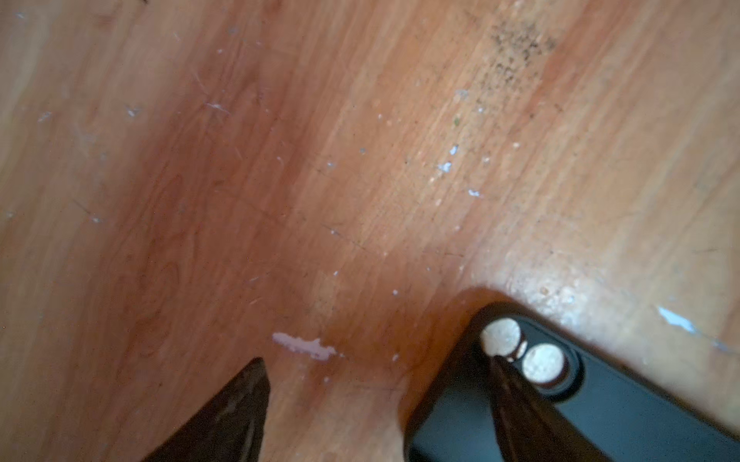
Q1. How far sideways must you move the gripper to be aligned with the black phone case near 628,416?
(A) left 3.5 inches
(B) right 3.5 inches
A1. (B) right 3.5 inches

